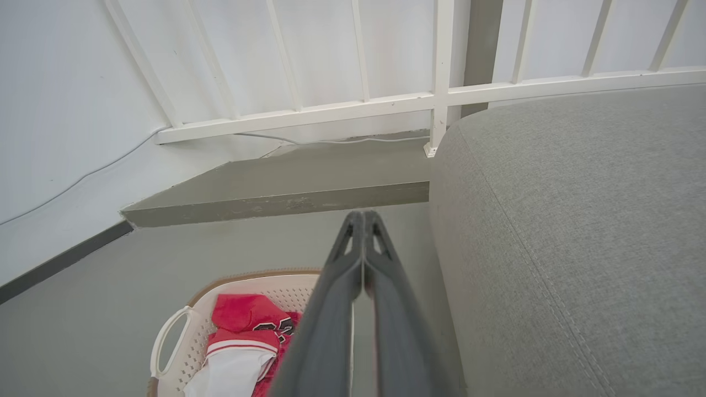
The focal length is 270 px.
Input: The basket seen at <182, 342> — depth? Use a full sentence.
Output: The basket seen at <182, 342> has a depth from the camera of 42.2 cm.
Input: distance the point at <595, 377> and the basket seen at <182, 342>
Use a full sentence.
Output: distance from the point at <595, 377> to the basket seen at <182, 342> is roughly 51.7 cm
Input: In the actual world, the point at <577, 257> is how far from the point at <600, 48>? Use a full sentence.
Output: As the crow flies, the point at <577, 257> to the point at <600, 48> is 76.9 cm.
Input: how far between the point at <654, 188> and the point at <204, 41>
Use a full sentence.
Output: The real-world distance between the point at <654, 188> and the point at <204, 41> is approximately 89.2 cm.
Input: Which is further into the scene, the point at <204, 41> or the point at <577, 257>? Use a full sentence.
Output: Between the point at <204, 41> and the point at <577, 257>, the object deeper in the scene is the point at <204, 41>.
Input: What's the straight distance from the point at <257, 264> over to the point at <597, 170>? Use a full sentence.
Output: The point at <257, 264> and the point at <597, 170> sit about 68.2 cm from each other.
